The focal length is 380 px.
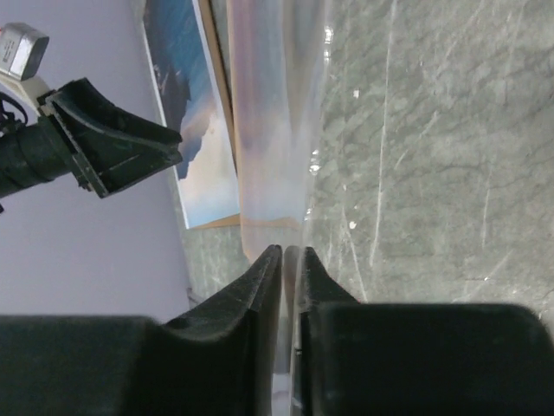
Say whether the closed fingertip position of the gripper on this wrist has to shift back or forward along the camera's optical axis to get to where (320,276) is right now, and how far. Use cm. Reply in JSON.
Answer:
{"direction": "back", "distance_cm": 4.3}

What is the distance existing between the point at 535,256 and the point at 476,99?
79 mm

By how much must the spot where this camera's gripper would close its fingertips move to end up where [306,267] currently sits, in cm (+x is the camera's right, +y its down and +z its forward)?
(0.3, 0.0, -3.6)

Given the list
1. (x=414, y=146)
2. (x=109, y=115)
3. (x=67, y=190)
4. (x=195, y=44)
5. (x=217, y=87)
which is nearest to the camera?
(x=414, y=146)

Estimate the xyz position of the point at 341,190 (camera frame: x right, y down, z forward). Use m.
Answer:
(0.049, -0.014, 0.284)

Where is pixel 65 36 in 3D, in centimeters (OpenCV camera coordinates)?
(-40.9, -33.1, 75.3)

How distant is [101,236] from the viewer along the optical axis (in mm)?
760

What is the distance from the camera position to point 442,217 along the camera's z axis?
205mm

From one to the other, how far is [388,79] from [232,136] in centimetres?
25.6

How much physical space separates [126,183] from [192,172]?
0.222 metres

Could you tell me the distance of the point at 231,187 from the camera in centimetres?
47.4

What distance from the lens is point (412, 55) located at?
20.2 centimetres

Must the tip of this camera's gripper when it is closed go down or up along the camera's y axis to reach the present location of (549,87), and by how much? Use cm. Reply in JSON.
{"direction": "up", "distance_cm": 6.8}

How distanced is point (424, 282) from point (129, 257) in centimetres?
68.0

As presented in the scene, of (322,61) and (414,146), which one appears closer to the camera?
(414,146)

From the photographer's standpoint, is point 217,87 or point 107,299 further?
point 107,299

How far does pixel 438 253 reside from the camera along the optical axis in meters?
0.213

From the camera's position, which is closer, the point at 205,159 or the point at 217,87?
the point at 217,87

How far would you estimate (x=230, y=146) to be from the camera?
45.0 centimetres

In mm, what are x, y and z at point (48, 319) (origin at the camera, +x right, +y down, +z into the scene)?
(-21, 10, 35)

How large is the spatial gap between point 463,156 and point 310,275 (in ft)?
0.413

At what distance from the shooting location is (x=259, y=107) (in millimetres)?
371

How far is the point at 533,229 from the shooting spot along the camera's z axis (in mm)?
161

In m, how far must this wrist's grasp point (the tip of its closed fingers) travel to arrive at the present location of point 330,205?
0.157

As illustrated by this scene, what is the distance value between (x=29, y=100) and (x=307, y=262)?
0.345 meters

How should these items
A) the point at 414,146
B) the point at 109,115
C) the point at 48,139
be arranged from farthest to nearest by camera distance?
the point at 109,115, the point at 48,139, the point at 414,146

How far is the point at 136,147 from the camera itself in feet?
1.256
